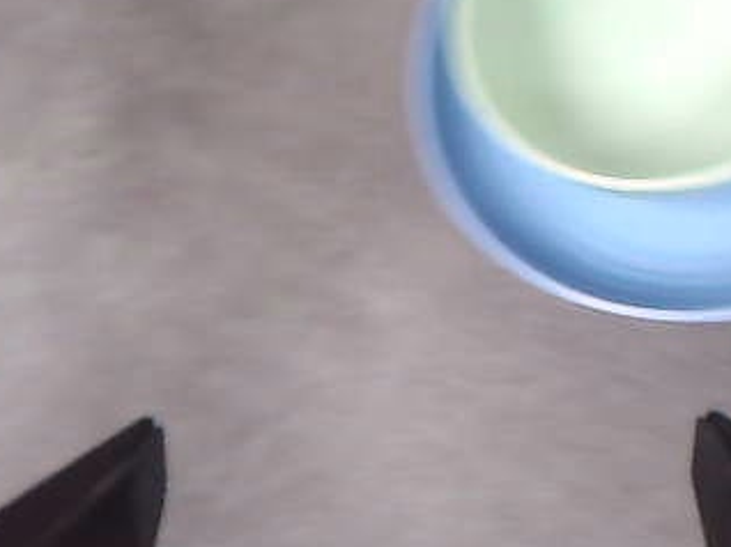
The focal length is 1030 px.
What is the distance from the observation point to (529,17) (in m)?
0.369

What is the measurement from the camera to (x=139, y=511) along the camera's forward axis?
11.5 centimetres

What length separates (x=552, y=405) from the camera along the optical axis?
346 millimetres

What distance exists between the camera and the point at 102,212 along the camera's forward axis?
0.445 m

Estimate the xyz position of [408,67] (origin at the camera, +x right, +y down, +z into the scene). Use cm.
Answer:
(1.7, -8.2, 40.8)

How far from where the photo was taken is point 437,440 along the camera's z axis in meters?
0.358

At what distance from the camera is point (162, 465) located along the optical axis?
0.424ft

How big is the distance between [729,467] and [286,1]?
36.7 centimetres

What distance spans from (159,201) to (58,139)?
6.7 cm

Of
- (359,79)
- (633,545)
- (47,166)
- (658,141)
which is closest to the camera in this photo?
(633,545)

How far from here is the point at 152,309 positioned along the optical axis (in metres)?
0.420

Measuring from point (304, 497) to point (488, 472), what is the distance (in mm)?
67

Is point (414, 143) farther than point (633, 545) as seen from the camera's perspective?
Yes

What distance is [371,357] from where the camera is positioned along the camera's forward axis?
37.7 centimetres

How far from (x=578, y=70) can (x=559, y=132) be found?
33mm

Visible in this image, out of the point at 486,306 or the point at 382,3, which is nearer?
the point at 486,306

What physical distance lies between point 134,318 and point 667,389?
21.0 cm

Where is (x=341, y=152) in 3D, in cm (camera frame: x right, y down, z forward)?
(-1.0, -4.8, 40.8)

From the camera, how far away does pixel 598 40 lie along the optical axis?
0.376 metres

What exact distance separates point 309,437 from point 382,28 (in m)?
0.166

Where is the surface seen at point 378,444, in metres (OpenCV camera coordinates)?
(0.005, 0.060, 0.366)

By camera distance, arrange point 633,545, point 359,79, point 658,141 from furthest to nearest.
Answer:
point 359,79, point 658,141, point 633,545

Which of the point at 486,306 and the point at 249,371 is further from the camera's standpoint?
the point at 249,371
